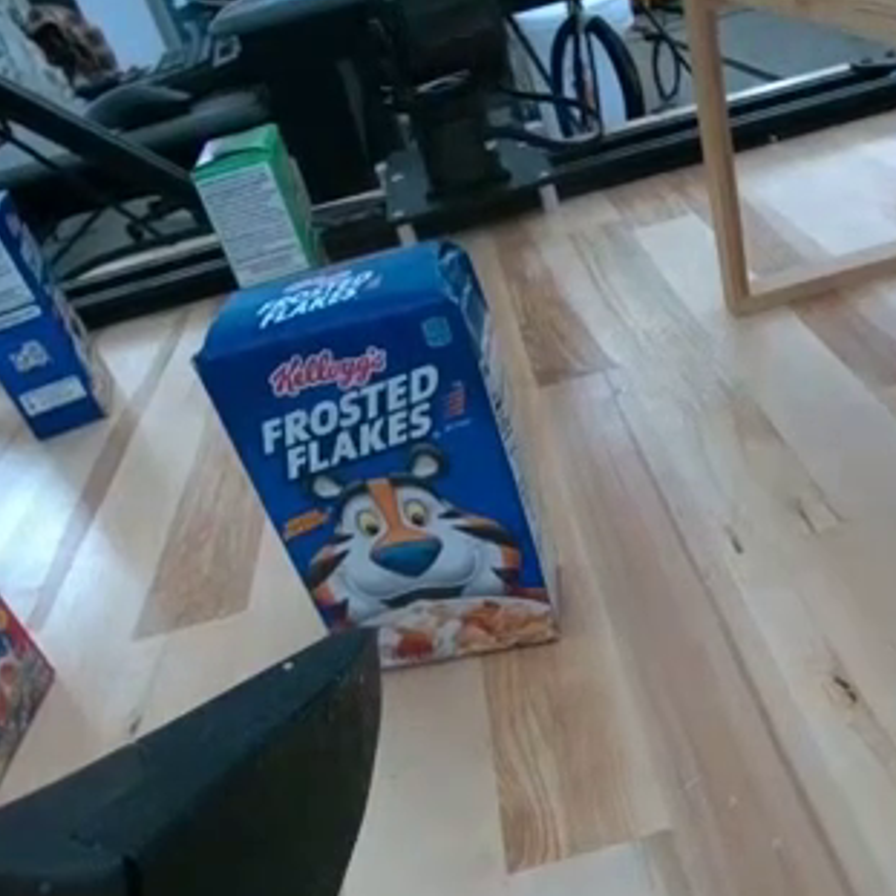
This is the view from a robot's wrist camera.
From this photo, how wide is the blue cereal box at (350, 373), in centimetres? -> 7.5 cm
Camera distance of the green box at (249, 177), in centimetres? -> 47.6 cm
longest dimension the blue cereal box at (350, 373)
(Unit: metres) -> 0.126 m
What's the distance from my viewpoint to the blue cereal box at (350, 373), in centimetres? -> 25.3 cm
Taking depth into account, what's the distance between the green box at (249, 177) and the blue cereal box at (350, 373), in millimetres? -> 281 mm
